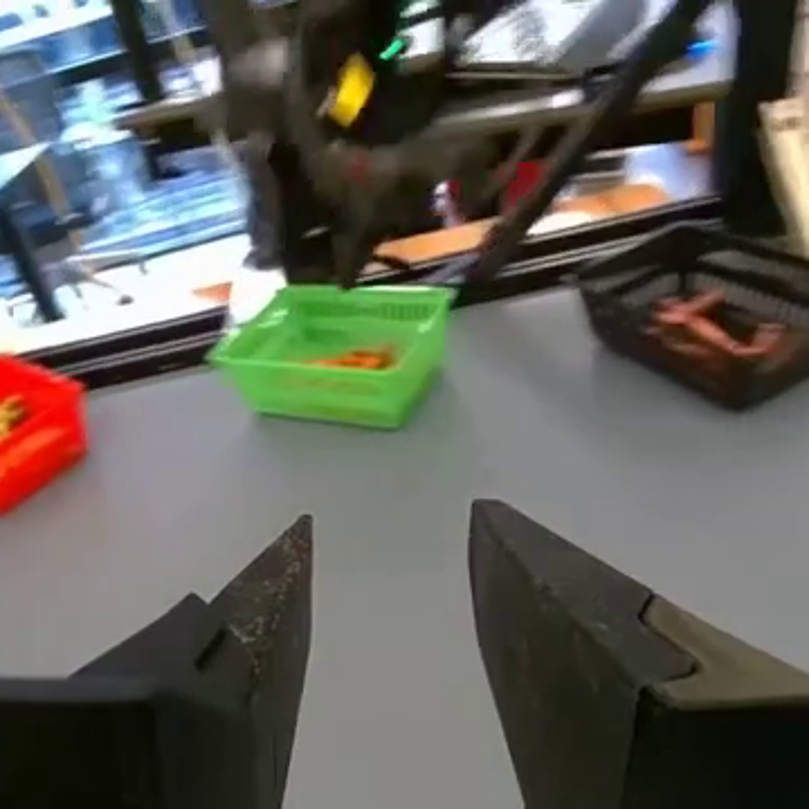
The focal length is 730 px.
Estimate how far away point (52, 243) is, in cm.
238.9
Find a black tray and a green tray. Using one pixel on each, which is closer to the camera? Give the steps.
Black tray: pixel (787, 291), depth ≈ 46.7 cm
Green tray: pixel (317, 322), depth ≈ 60.2 cm
Depths: 46.7 < 60.2
Answer: black tray
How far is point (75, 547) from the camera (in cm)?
48.5
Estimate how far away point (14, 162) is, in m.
2.265
